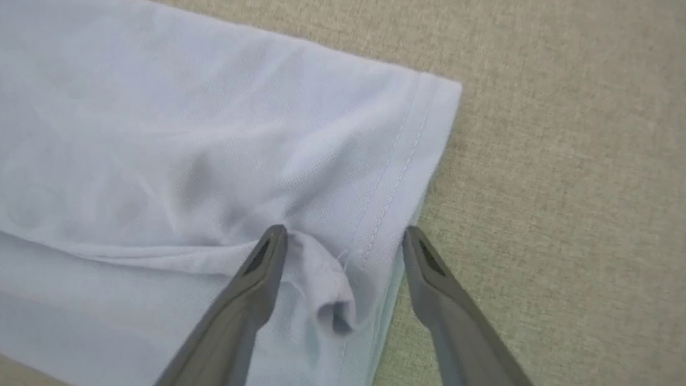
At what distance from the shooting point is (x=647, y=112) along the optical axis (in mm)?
131

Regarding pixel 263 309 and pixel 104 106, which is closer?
pixel 263 309

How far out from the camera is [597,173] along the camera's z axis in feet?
0.41

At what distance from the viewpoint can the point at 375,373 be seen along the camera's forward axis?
120mm

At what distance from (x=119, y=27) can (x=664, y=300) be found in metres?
0.26

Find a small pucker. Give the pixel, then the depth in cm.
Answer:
(328, 294), 10.4 cm

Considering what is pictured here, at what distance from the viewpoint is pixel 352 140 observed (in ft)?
0.39

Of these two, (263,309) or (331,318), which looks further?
(331,318)

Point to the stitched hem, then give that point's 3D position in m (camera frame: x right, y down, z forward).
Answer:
(405, 158), at (0.024, -0.014, 0.120)

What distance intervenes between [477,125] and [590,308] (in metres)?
0.09

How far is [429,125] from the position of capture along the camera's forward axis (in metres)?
0.12

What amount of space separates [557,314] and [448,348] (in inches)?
3.29

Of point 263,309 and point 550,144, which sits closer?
point 263,309

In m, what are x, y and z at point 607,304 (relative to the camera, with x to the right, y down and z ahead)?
(0.109, 0.046, 0.121)

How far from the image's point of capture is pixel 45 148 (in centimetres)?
12.6

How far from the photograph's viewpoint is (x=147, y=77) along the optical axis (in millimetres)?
129

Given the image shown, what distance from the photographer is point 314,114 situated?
0.12 meters

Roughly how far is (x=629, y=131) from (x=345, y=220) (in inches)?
5.17

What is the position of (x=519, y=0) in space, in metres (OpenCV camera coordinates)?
(0.081, -0.089, 0.137)
